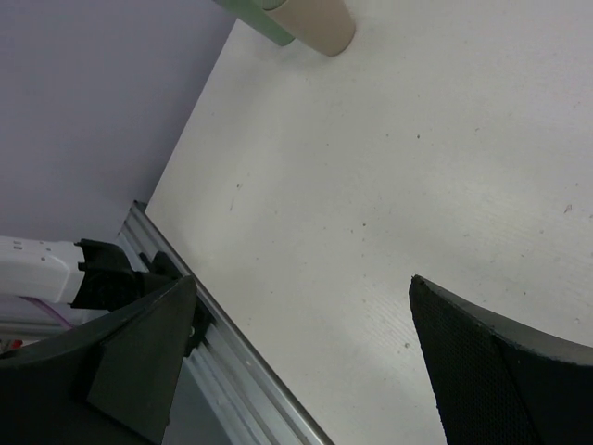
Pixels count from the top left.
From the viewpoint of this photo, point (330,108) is 0.448 metres away.
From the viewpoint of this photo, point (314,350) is 0.370 metres away.
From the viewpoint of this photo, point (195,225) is 0.590 metres away.
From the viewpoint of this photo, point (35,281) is 0.400 metres away.
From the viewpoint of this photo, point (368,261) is 0.356 metres away.
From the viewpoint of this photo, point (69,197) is 0.677 metres away.
